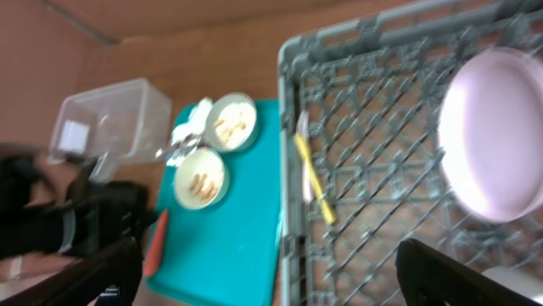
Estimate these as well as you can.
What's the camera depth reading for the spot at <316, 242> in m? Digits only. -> 0.457
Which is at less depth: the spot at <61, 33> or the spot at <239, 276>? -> spot at <239, 276>
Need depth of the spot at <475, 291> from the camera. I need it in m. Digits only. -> 0.061
